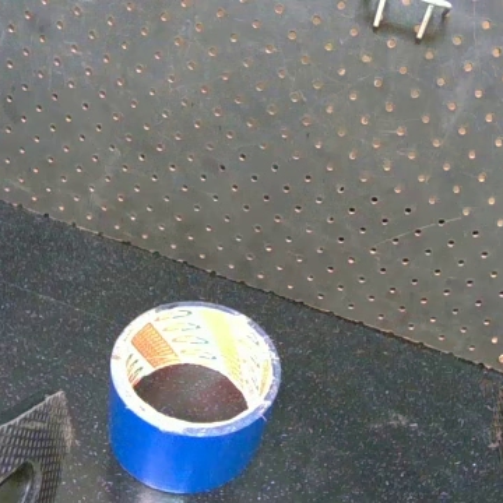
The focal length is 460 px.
**Question:** Along the approach direction, how far is the pegboard at (397,210) past the fingertips?
A) 9 in
B) 3 in
C) 5 in
**Answer:** A) 9 in

**Question:** can u tell if the pegboard at (397,210) is left or right of gripper
A) left
B) right
**Answer:** B) right

